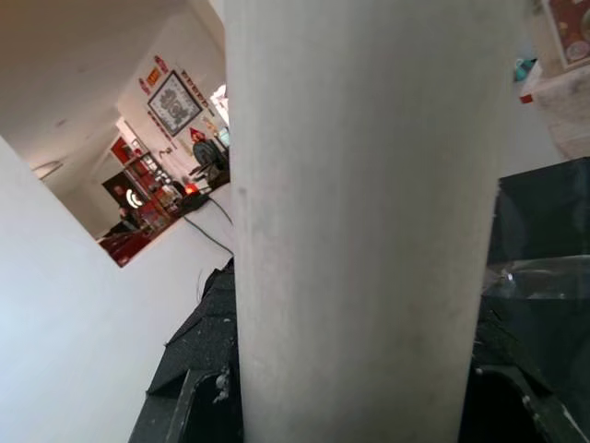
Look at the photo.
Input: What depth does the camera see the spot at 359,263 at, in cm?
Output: It's roughly 5.2 cm from the lens.
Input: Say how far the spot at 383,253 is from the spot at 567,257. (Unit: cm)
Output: About 45.5 cm, straight-line.
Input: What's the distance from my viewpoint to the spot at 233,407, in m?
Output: It's about 0.061 m away.
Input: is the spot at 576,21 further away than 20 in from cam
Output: yes
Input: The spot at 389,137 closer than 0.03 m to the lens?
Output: no
